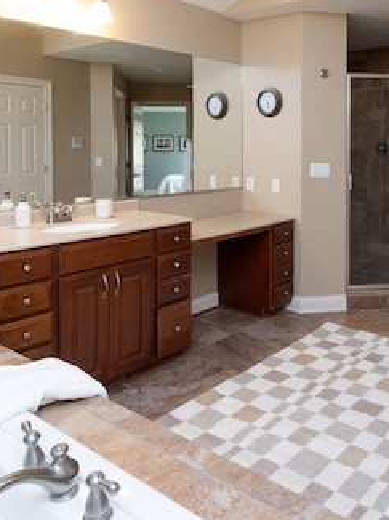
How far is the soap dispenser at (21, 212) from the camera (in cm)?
261.3
